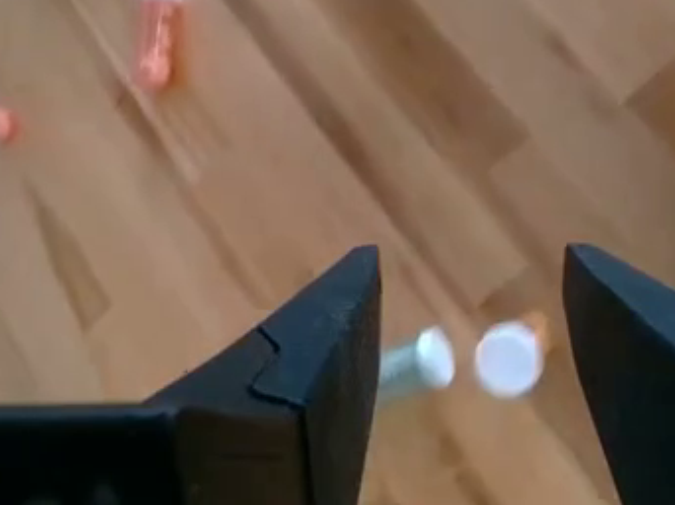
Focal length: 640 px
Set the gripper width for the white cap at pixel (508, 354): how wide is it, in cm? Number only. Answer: 2.7
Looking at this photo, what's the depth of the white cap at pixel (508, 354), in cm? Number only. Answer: 26.3
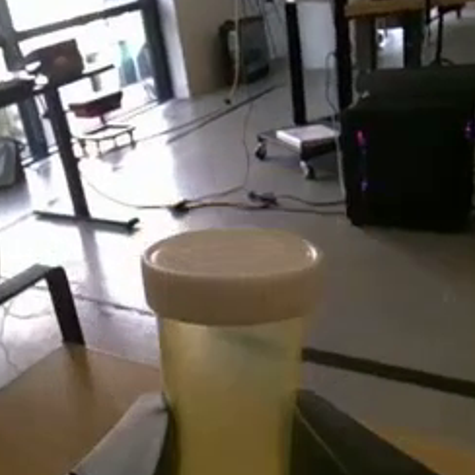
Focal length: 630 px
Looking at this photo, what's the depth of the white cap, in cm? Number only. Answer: 8.2
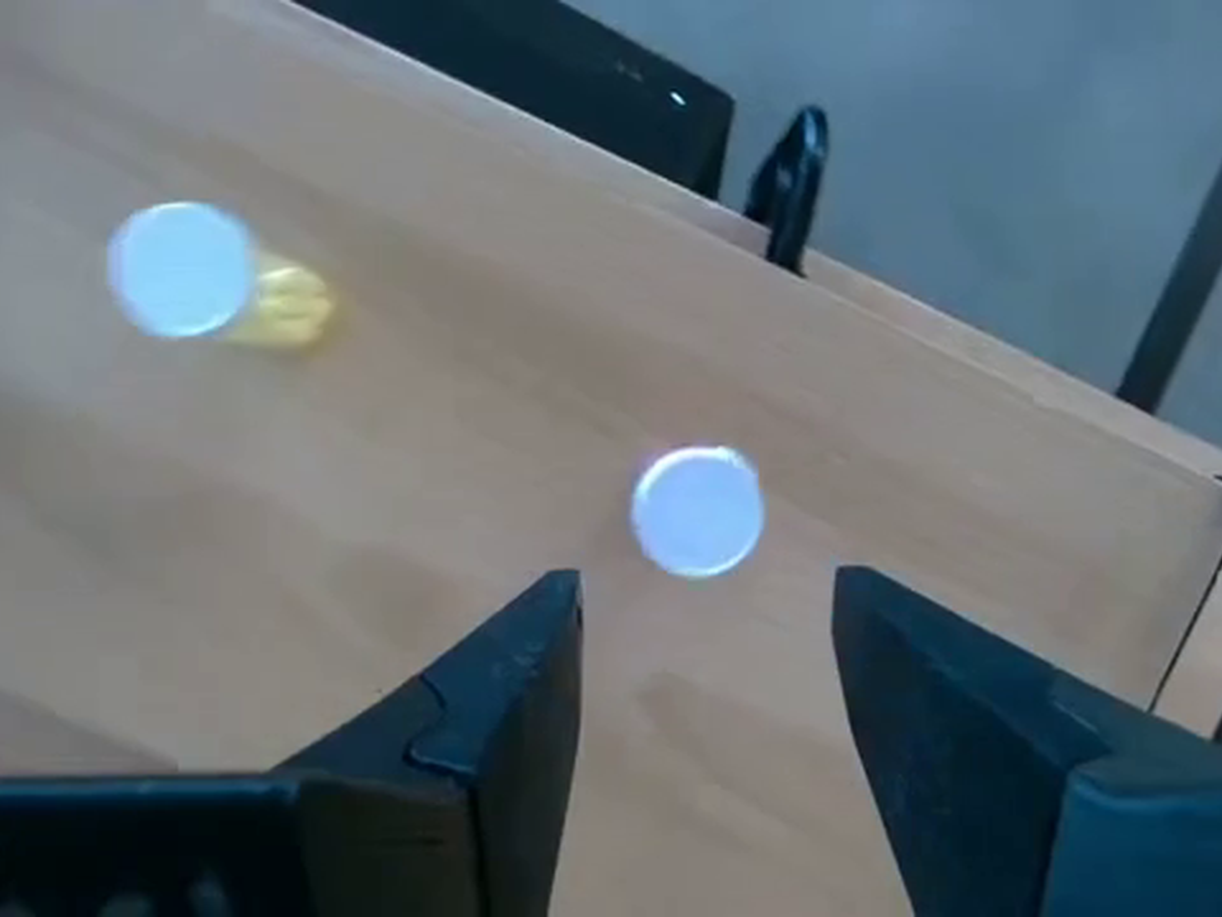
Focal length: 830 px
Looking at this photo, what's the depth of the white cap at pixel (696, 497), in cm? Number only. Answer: 17.0
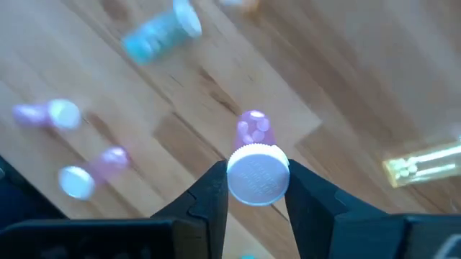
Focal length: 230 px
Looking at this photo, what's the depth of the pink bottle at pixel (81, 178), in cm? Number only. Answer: 19.4
